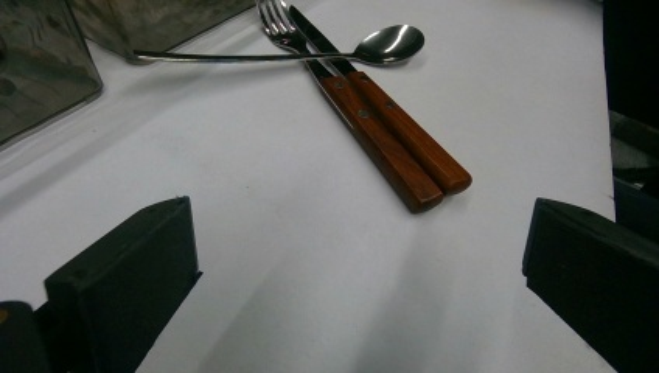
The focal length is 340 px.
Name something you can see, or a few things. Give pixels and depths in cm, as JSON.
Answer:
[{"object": "fork", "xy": [342, 86], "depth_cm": 19.4}]

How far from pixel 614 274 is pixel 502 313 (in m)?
0.079

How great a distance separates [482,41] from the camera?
0.282 meters

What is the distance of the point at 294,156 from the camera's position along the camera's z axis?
0.553 feet

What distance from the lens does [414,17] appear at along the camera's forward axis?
291 mm

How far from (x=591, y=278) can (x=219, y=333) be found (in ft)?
0.346

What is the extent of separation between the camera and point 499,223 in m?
0.161

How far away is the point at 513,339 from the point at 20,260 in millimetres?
182

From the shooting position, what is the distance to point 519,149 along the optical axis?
19.9cm

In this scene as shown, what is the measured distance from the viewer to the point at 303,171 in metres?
0.163

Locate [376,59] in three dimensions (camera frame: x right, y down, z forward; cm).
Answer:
(3.2, -8.5, 22.7)

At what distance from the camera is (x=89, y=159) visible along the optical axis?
5.89 inches

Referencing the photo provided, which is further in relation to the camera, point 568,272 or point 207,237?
point 207,237

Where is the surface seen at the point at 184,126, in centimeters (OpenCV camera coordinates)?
(-7.3, -3.0, 17.0)

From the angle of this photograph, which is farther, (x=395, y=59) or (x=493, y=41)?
(x=493, y=41)

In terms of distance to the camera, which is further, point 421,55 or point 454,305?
point 421,55

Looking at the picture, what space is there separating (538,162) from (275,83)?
0.161 meters

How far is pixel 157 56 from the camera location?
0.171 meters
